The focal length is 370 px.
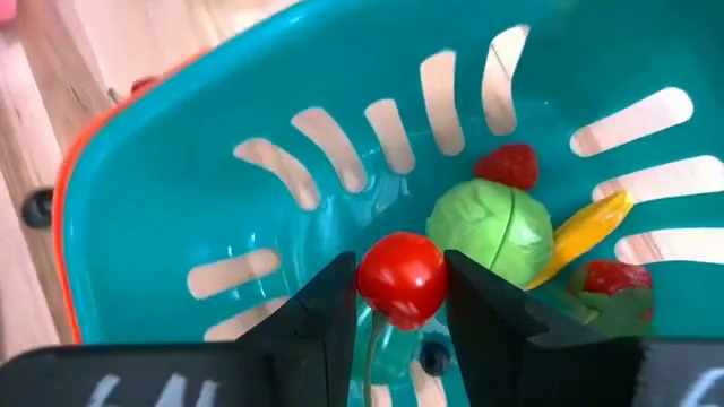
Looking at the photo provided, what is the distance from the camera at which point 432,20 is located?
0.105 metres

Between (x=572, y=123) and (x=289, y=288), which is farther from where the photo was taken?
(x=289, y=288)

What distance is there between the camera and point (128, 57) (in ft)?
0.696

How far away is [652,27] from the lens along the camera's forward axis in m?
0.114

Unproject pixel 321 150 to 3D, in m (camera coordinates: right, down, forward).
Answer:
(-0.022, -0.025, 0.175)

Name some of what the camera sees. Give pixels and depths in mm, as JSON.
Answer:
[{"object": "red ball", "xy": [401, 277], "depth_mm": 90}, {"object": "tupperware", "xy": [170, 170], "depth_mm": 124}]

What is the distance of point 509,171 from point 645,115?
54 millimetres

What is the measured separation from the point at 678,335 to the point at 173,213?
0.199 m

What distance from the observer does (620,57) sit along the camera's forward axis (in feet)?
0.424

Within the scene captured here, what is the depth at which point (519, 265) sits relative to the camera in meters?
0.140

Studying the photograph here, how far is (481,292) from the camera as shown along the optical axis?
7.7 centimetres

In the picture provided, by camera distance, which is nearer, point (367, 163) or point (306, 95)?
point (306, 95)

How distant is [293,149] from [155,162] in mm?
58

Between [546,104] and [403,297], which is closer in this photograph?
[403,297]

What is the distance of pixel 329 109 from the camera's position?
14.1 cm

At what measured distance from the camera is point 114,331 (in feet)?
0.383

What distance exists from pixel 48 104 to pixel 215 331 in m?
0.182

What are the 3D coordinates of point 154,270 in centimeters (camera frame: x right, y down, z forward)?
(-7.9, 2.5, 13.5)
